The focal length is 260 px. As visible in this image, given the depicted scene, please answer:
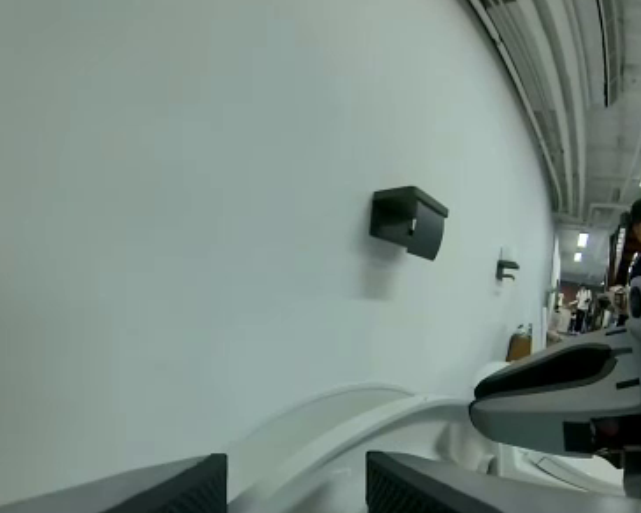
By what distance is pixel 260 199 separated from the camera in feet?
1.367

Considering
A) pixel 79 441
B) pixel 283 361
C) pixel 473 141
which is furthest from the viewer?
pixel 473 141

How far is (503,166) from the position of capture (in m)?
1.382

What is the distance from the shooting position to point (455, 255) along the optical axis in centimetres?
91.9

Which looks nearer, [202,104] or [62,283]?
[62,283]

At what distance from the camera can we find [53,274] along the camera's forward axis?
0.225 m

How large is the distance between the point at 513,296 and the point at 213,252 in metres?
2.050

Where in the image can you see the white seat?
(313, 426)

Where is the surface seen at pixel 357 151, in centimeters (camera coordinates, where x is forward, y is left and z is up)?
(56.6, -7.8, 22.1)

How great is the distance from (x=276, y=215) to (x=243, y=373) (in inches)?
10.47

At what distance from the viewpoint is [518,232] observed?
170.2cm

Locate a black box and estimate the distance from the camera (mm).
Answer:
(410, 222), 542 mm

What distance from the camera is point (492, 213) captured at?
1232 mm

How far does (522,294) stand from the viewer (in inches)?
76.31

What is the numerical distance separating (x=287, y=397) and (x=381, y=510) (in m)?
0.433

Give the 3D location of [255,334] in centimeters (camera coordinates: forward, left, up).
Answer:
(40.5, 10.5, -12.4)

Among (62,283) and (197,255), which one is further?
(197,255)

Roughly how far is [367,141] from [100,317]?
59.2 cm

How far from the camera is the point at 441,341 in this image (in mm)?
890
